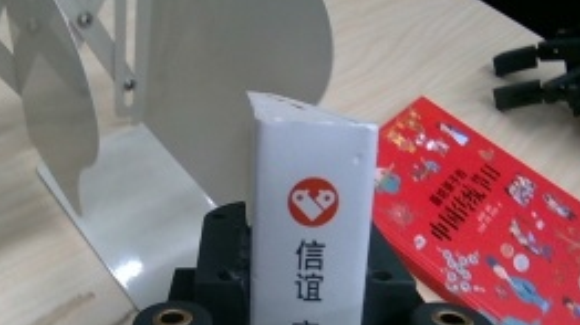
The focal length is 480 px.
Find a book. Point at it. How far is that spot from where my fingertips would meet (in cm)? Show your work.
Where the fingertips would meet: pixel (282, 242), depth ≈ 11.4 cm
Book: pixel (315, 147), depth ≈ 6.8 cm
Forward = object depth - fingertip depth = 6.8 - 11.4 = -4.6 cm
Right of the fingertips ≈ 0.1 cm
Down from the fingertips ≈ -1.6 cm
Distance = sqrt(forward^2 + right^2 + down^2) = sqrt((-4.6)^2 + 0.1^2 + (-1.6)^2) = 4.9 cm
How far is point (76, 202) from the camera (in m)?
0.28
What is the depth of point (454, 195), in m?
0.37
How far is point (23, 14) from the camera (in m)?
0.21
